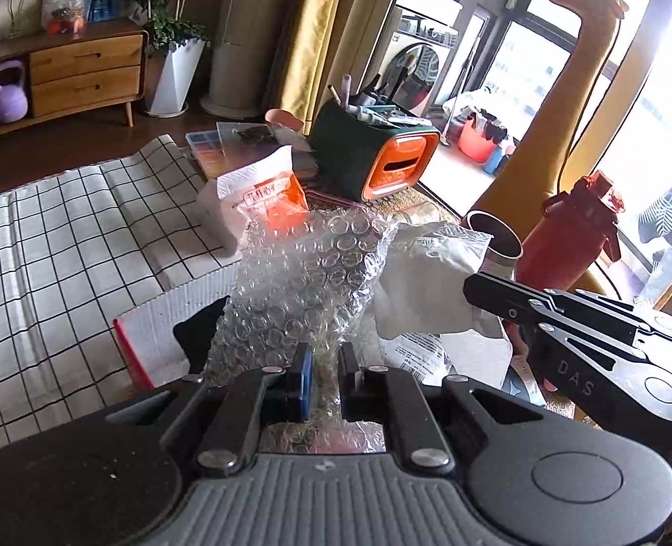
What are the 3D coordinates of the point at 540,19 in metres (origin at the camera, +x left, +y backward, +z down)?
(-1.517, -1.837, -1.824)

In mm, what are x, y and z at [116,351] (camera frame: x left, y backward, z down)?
(211, -299, 77)

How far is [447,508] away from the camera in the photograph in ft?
0.15

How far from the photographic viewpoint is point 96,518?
38mm

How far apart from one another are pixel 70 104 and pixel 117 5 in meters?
0.54

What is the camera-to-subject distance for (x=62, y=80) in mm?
958

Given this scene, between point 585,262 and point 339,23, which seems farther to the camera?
point 339,23

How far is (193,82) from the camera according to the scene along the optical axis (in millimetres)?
1559

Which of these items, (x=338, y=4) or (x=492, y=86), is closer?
(x=338, y=4)

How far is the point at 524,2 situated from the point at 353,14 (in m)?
1.66

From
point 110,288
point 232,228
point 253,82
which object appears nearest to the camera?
point 110,288

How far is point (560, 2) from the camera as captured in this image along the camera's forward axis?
2.081 ft

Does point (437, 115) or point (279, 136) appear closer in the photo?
point (279, 136)

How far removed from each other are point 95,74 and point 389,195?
1307 mm

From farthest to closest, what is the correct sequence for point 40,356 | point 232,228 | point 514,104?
point 514,104
point 232,228
point 40,356

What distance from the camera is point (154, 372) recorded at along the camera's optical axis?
0.735 ft

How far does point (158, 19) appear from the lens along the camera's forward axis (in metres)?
1.11

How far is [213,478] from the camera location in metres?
0.05

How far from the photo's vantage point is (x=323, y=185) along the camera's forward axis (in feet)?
1.91

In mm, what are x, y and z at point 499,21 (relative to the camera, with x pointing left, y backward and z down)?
(-1251, -2029, -1873)

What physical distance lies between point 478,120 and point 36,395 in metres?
2.66

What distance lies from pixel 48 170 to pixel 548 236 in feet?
5.14

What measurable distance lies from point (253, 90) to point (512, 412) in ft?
5.90
